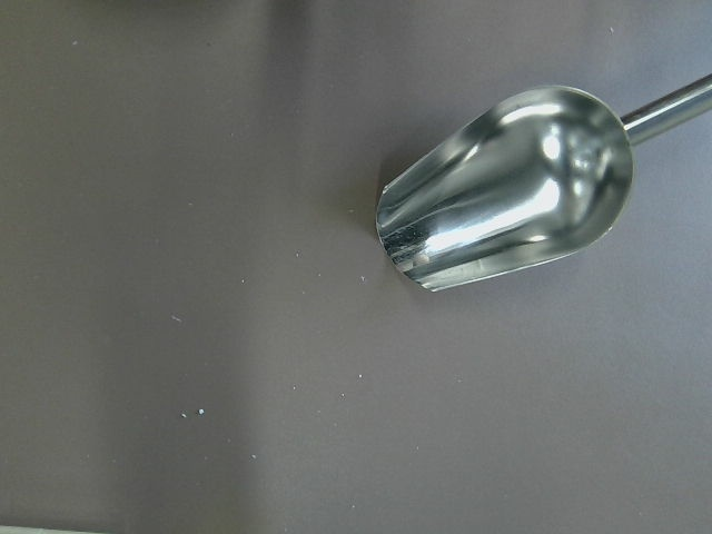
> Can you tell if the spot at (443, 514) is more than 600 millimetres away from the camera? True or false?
False.
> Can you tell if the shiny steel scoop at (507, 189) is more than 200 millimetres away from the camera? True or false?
True.
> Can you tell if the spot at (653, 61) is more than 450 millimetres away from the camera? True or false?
False.
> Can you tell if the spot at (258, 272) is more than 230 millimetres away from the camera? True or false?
True.
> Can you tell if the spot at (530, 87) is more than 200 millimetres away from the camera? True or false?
True.
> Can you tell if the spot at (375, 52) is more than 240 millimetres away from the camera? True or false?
True.
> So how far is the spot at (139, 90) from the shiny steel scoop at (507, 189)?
227 millimetres.
